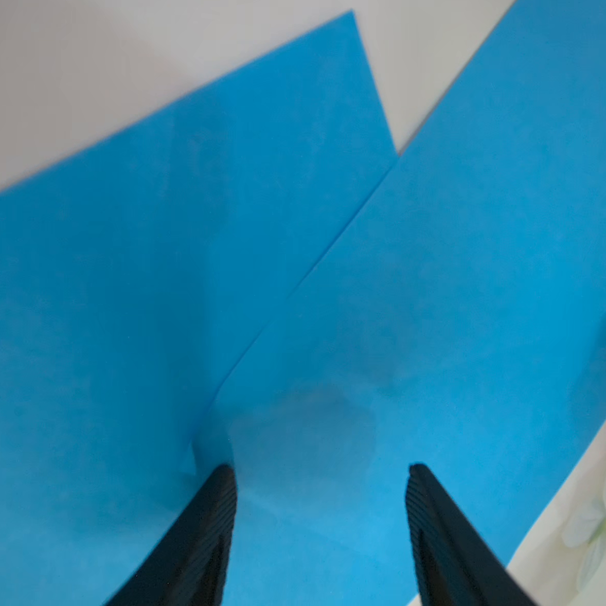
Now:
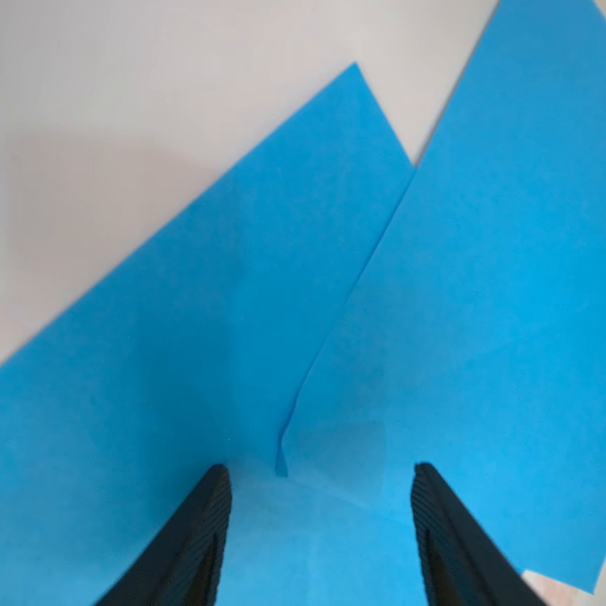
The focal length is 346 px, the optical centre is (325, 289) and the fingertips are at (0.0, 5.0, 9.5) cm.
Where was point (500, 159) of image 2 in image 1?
[488, 168]
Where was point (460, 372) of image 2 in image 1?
[401, 385]
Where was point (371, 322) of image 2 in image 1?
[321, 317]
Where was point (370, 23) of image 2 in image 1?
out of view
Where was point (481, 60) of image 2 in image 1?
[489, 52]
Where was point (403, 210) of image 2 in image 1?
[375, 201]
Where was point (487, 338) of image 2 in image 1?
[435, 351]
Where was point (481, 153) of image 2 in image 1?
[470, 158]
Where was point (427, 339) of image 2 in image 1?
[373, 341]
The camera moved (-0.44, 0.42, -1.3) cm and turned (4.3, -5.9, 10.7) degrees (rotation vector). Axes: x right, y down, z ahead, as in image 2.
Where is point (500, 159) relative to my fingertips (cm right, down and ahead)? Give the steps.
Match in image 1: (488, 168)
Lens distortion: small
With the camera's turn undone = (488, 168) rotated by (-4.3, 5.9, -10.7) degrees = (504, 159)
Shift in x = 504 - 500 = 4 px, too small to triangulate
Depth ~ 11.7 cm
Right of the camera ~ 5.9 cm
Down from the camera ~ -4.1 cm
From the fingertips = (right, down, depth) - fingertips = (5.9, -4.1, 11.7) - (0.0, 5.0, 9.5) = (5.9, -9.1, 2.2) cm
Between the fingers? no
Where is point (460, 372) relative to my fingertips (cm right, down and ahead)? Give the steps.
Match in image 1: (401, 385)
Lens distortion: small
With the camera's turn undone = (401, 385) rotated by (-4.3, 5.9, -10.7) degrees = (462, 397)
Shift in y = 397 - 372 = 25 px
Pixels from centre = 397 - 289 = 108 px
Depth = (focal length * move down - pixels from centre * move ahead) / shift = (346 * 0.42 - 108 * (-1.3)) / 25 = (145.32 - (-140.4)) / 25 = 285.72 / 25 = 11.4 cm
Right of the camera ~ 4.5 cm
Down from the camera ~ 2.5 cm
From the fingertips = (right, down, depth) - fingertips = (4.5, 2.5, 11.4) - (0.0, 5.0, 9.5) = (4.5, -2.5, 1.9) cm
Between the fingers? no
